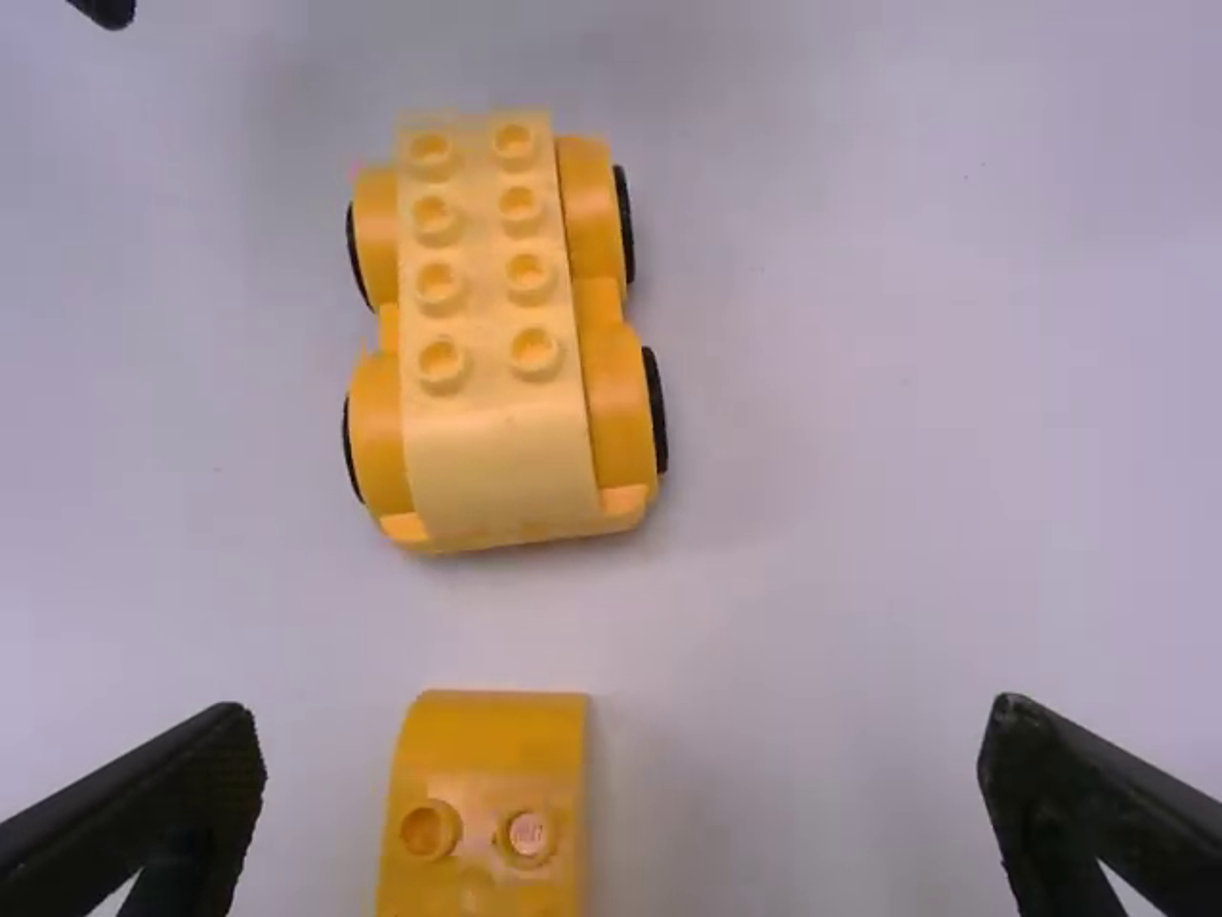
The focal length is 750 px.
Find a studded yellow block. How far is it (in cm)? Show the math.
Position in the image: (485, 810)
Endpoints: (389, 803), (586, 805)
Apparent size = √((586 − 389)² + (805 − 803)²) = 197 px
True size ≈ 3.2 cm
Distance = focal length × true size / apparent size = 750 × 3.2 / 197 = 12.2 cm
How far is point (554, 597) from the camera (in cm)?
15.6
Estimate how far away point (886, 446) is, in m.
0.17
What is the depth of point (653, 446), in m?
0.14
